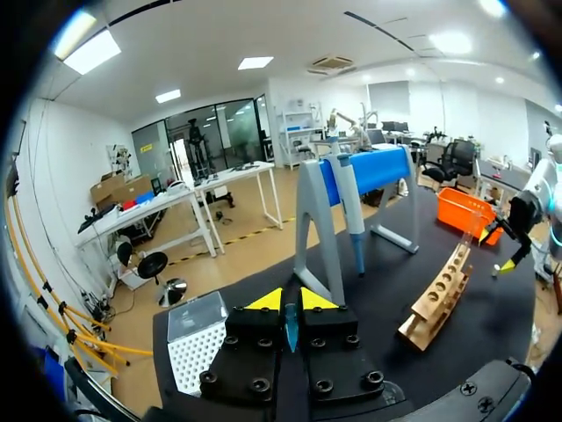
> In this picture, how far from the camera is the point at column 232, row 97, in meters? Leave out the unit.
4.54
> How far into the scene is the point at column 441, row 258, counting from the camera, in meters? Leave out the unit.
0.37
> Which is the more distant of the point at column 304, row 159 and the point at column 174, row 278?
point at column 304, row 159
> What depth would a depth sensor at the camera report for the point at column 320, row 120, in meters? Leave out the unit.
4.64
> Does the gap between the lens and the point at column 217, row 153 exceed 10 metres?
nope
